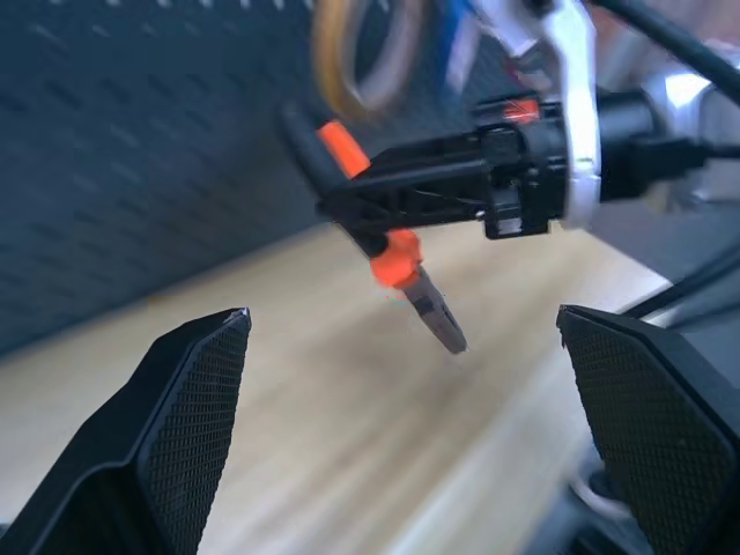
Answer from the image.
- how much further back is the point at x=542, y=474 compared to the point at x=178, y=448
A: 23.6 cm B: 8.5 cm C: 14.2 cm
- A
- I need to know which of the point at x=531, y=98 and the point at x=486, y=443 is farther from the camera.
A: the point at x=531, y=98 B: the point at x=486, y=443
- B
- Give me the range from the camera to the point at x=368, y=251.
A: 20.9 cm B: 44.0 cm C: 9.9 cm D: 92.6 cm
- A
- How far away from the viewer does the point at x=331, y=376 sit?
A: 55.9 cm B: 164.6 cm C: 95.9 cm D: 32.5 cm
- D
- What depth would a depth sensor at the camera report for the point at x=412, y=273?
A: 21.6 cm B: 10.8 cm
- A
